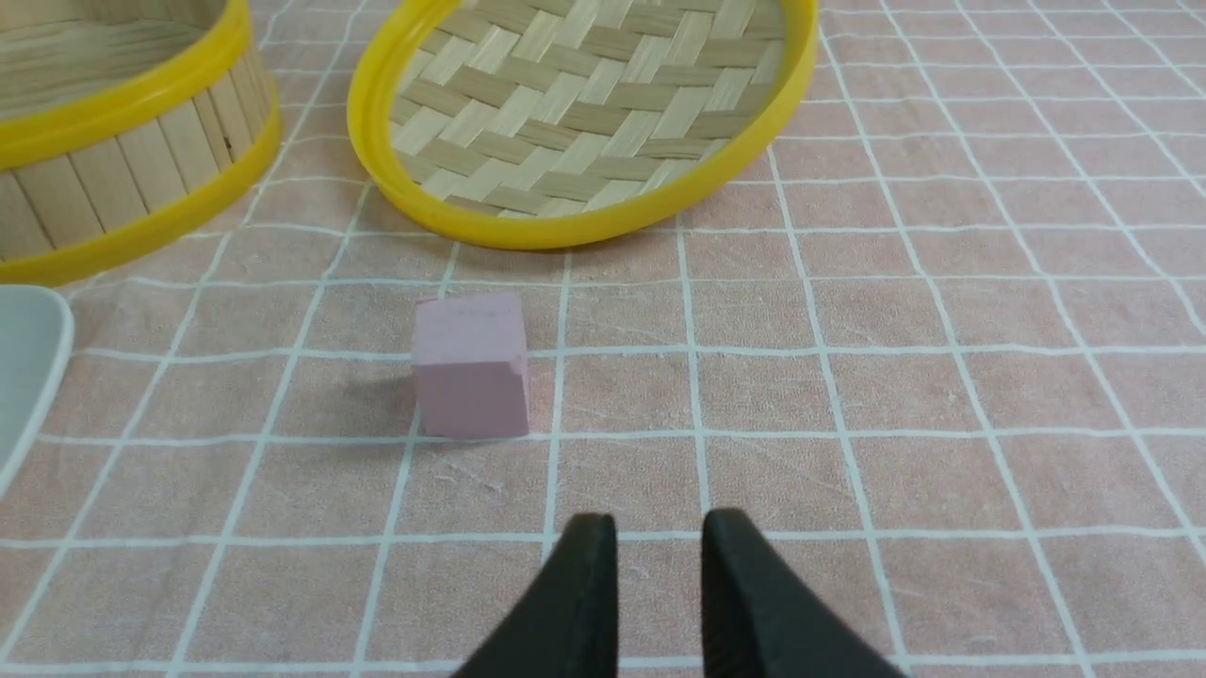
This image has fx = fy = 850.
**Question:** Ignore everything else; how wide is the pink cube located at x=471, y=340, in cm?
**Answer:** 3

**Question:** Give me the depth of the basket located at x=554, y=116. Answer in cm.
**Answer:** 42

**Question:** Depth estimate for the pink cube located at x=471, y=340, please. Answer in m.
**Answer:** 0.27

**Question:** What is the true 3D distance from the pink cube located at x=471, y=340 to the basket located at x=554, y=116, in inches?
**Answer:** 7

